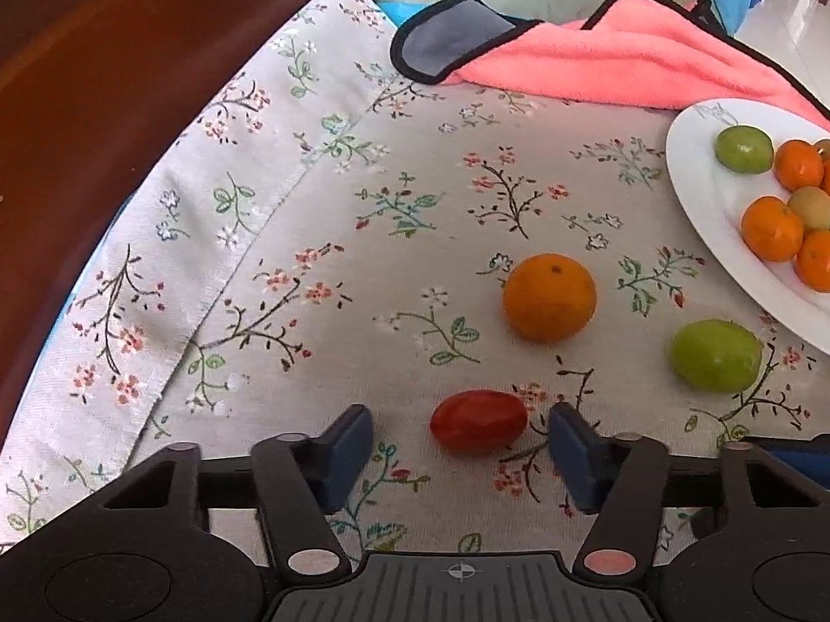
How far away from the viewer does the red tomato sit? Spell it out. One hundred fifty-three millimetres.
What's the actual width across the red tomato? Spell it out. Twenty millimetres.
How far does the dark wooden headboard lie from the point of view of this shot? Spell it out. One hundred thirty millimetres.
